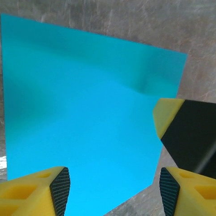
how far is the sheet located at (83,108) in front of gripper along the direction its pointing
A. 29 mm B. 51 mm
B.
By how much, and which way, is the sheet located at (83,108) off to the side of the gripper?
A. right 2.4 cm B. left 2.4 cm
B.
